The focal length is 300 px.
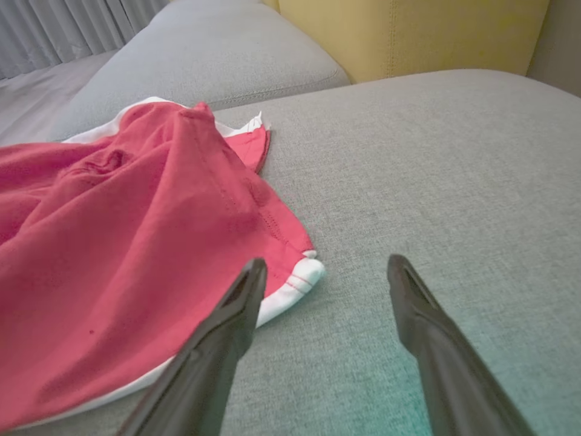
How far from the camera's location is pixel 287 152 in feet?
0.801

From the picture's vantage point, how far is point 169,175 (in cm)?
15.2

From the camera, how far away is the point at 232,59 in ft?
1.969

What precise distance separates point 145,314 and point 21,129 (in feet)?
7.290

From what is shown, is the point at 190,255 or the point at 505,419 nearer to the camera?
the point at 505,419

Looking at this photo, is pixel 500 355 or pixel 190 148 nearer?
pixel 500 355

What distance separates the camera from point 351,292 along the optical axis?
14.1 centimetres

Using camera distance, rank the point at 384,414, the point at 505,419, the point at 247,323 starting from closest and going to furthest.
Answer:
the point at 505,419
the point at 247,323
the point at 384,414

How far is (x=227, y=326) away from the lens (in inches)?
3.00

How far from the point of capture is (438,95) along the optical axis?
302 millimetres

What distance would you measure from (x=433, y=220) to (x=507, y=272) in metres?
0.047

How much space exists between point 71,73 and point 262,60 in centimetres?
287.0

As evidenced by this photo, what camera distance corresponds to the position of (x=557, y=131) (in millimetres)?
225

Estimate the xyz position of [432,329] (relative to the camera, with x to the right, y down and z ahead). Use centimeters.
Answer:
(3.6, 2.9, 7.2)

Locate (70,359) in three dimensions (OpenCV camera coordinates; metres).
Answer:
(-0.089, 0.057, 0.123)

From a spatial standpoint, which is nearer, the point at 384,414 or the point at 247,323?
the point at 247,323

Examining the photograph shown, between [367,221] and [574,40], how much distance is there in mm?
565

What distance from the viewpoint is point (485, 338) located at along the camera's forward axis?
0.115 m

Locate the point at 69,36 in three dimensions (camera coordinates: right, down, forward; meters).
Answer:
(-2.067, -1.697, 3.059)

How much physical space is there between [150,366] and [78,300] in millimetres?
46

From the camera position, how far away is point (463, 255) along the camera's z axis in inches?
5.76

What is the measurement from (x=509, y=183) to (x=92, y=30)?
12.841ft

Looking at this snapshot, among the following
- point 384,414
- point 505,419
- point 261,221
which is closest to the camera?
point 505,419
